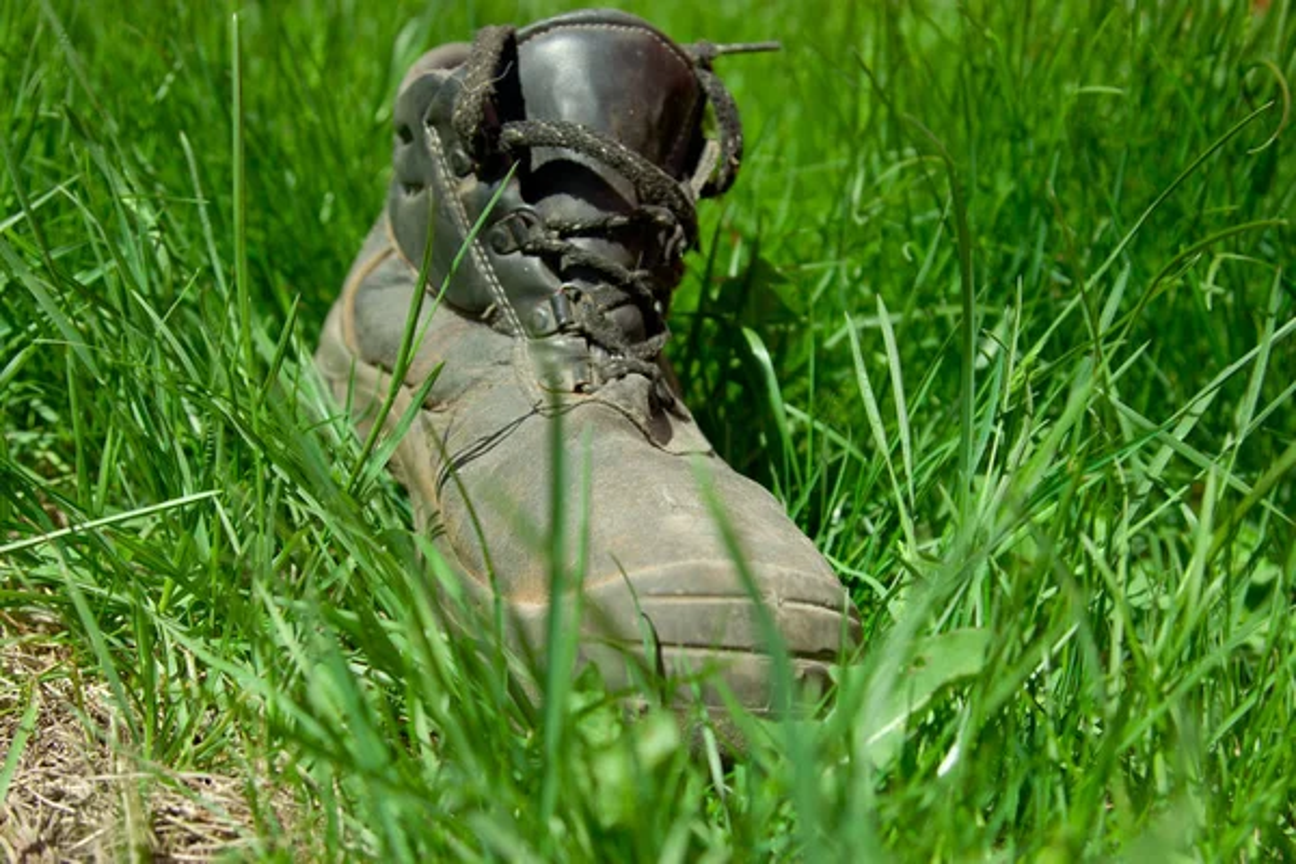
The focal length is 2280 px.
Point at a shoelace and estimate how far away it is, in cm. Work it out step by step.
Pixel: (642, 217)
Endpoints: (508, 27), (672, 402)
Apparent size = sqrt((672 - 508)^2 + (402 - 27)^2) = 409 px
Real size ≈ 13.6 cm
Depth = focal length * real size / apparent size = 2280 * 13.6 / 409 = 75.8 cm
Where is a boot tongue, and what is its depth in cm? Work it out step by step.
Pixel: (612, 106)
Endpoints: (603, 11), (629, 335)
Apparent size = sqrt((629 - 603)^2 + (335 - 11)^2) = 325 px
Real size ≈ 10.9 cm
Depth = focal length * real size / apparent size = 2280 * 10.9 / 325 = 76.5 cm
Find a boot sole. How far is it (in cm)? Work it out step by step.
Pixel: (610, 592)
Endpoints: (316, 363), (804, 700)
Apparent size = sqrt((804 - 316)^2 + (700 - 363)^2) = 593 px
Real size ≈ 16.8 cm
Depth = focal length * real size / apparent size = 2280 * 16.8 / 593 = 64.6 cm
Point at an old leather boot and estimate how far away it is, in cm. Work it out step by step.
Pixel: (571, 348)
Endpoints: (480, 37), (707, 698)
Apparent size = sqrt((707 - 480)^2 + (698 - 37)^2) = 699 px
Real size ≈ 23.2 cm
Depth = focal length * real size / apparent size = 2280 * 23.2 / 699 = 75.7 cm
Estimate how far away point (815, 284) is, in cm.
91.5
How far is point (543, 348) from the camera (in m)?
0.749
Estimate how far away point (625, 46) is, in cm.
77.0
